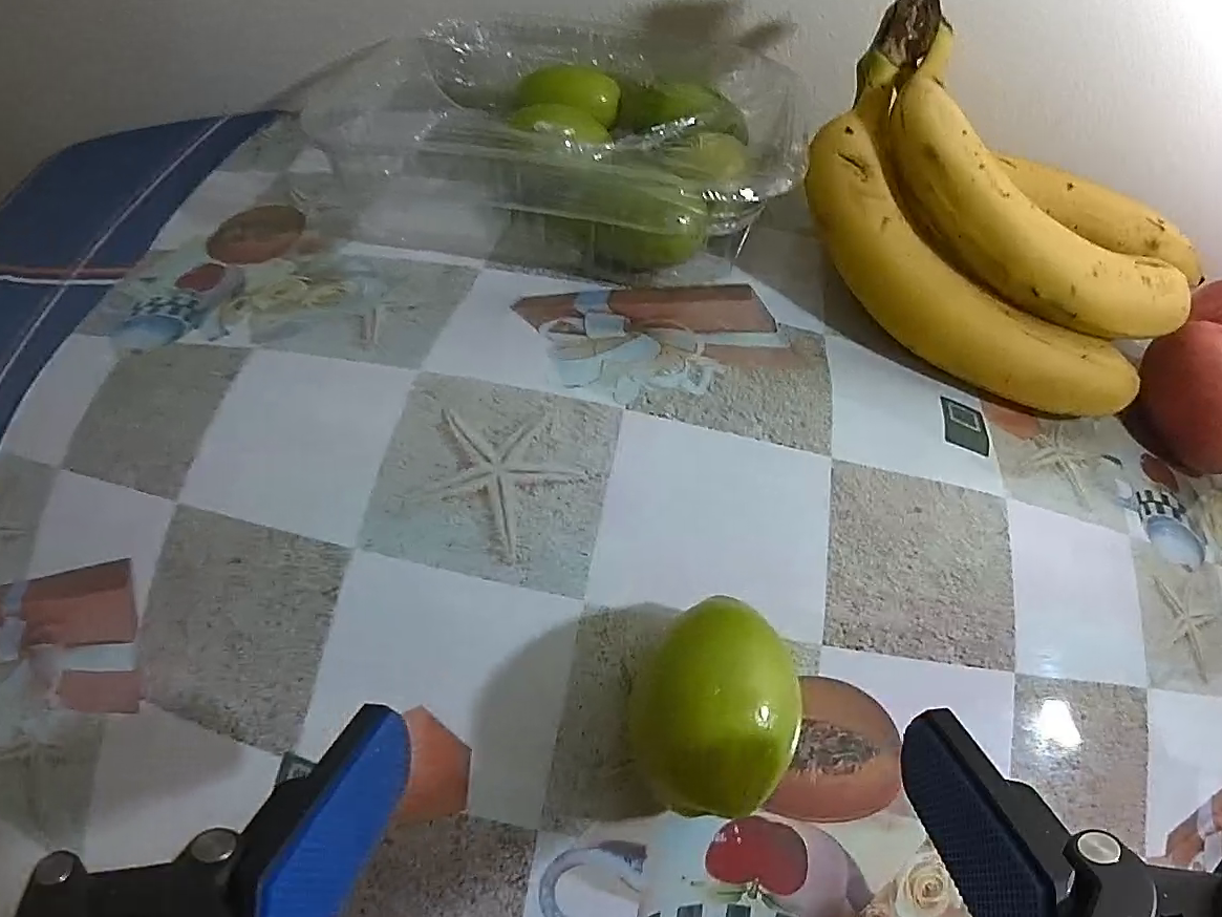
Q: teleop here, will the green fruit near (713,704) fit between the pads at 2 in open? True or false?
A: True
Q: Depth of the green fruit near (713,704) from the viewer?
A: 5.1 in
